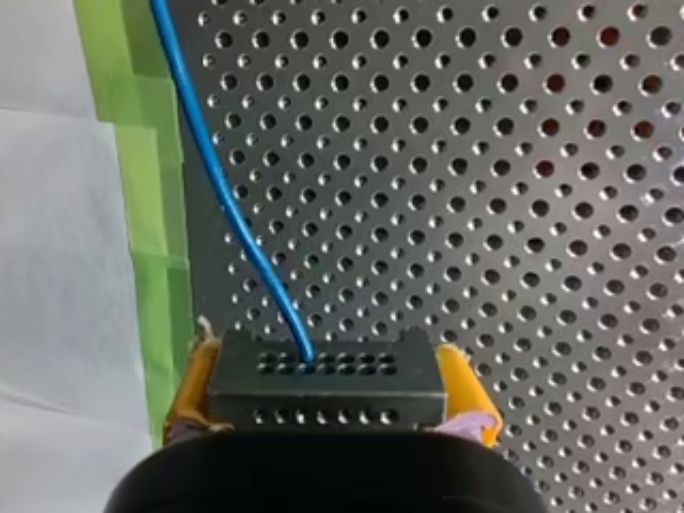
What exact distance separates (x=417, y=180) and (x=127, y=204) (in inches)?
6.98

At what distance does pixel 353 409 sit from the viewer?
107mm

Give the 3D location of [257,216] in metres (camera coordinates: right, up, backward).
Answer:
(-0.048, 0.023, -0.368)

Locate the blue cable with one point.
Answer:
[221, 182]

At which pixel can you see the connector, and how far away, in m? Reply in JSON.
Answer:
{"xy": [325, 370], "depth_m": 0.112}

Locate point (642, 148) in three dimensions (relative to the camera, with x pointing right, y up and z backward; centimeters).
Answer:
(13.7, 4.9, -30.3)

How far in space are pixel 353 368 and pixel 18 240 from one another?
391 mm

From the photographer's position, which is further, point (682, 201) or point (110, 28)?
point (110, 28)

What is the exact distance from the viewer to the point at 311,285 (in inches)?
14.91

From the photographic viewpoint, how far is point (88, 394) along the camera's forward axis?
47.7 centimetres

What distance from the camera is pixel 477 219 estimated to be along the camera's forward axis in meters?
0.341

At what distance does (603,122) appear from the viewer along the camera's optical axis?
0.302 m

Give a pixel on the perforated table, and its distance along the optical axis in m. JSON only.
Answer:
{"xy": [556, 214], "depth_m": 0.325}

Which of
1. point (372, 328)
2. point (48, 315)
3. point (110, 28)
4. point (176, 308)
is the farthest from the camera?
point (48, 315)

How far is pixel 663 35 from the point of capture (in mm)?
282

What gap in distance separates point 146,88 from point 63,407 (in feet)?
0.912

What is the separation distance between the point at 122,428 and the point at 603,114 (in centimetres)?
38.8

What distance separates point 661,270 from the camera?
0.325m

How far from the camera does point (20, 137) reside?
0.390 m

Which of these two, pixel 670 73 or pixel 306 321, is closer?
pixel 670 73
